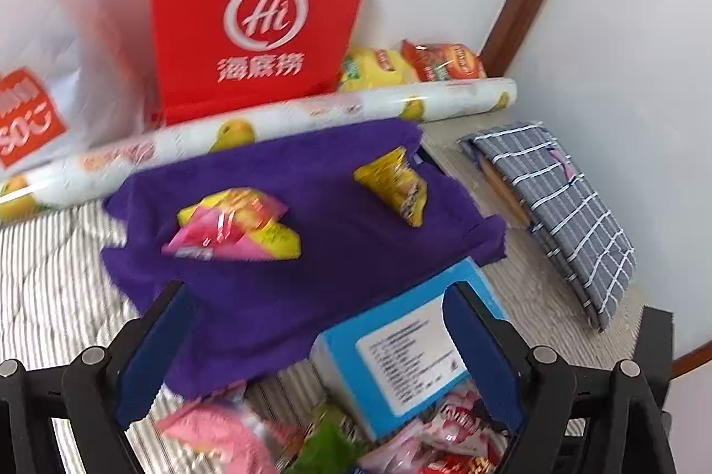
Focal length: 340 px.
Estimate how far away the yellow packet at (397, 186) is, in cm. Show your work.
True size ≈ 4.9 cm
Opposite edges: (384, 202), (413, 168)
Size in the image = sqrt((413 - 384)^2 + (202 - 168)^2) = 45 px
Distance from the camera = focal length * true size / size in the image = 340 * 4.9 / 45 = 37.0 cm
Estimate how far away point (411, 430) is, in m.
0.197
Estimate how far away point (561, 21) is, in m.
0.505
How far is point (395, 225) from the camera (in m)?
0.357
